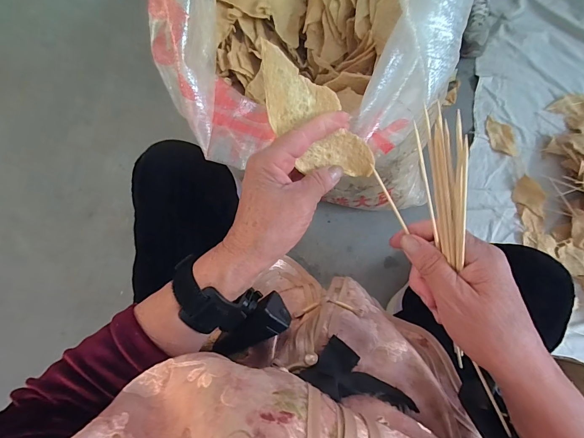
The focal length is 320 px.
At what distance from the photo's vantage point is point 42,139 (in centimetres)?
90.0

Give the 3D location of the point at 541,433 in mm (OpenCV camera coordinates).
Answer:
(165, 142, 215)

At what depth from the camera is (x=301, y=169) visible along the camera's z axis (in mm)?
279

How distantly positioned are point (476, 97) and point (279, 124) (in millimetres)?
859

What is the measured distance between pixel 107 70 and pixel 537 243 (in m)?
1.31

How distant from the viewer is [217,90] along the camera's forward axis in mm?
378

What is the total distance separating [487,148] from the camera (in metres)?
0.86

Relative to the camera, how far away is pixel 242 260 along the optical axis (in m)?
0.24

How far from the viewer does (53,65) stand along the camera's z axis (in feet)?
3.20

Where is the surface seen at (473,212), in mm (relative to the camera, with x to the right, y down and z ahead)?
(464, -17, 827)

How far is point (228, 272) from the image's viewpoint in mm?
240

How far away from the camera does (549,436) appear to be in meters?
0.21

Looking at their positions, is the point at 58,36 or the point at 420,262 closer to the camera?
the point at 420,262

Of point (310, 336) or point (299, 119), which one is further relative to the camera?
point (310, 336)

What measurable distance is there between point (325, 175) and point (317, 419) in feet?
0.57

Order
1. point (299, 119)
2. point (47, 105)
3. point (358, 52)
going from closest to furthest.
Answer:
point (299, 119) < point (358, 52) < point (47, 105)

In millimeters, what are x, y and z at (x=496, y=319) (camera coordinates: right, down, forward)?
(133, 65, 211)

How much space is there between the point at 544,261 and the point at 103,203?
979mm

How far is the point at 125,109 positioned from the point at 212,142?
70.9 cm

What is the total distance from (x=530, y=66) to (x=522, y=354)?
1038 millimetres

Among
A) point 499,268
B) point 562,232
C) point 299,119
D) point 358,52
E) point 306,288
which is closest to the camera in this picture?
point 499,268

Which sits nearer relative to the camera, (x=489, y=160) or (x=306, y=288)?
(x=306, y=288)

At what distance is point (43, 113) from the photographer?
3.017 ft
